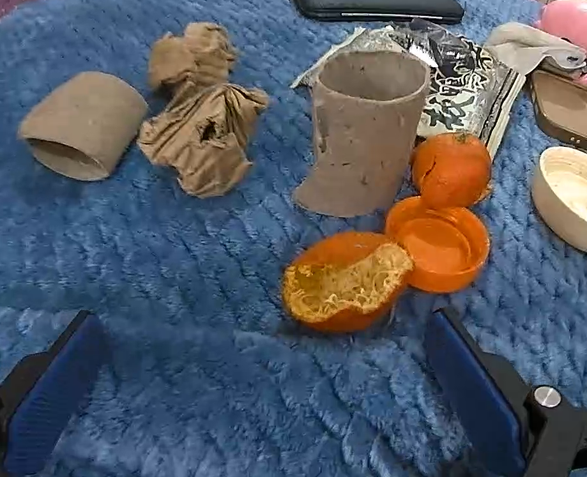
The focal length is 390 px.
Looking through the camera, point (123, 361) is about 10.4 cm away.
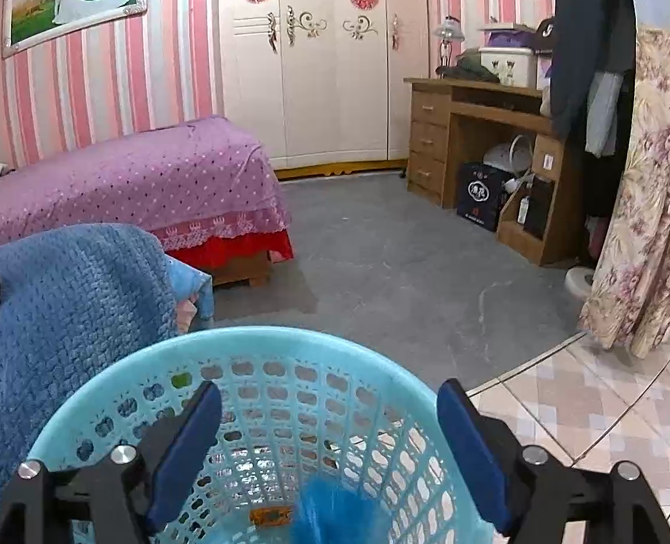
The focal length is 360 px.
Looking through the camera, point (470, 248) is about 150.1 cm away.
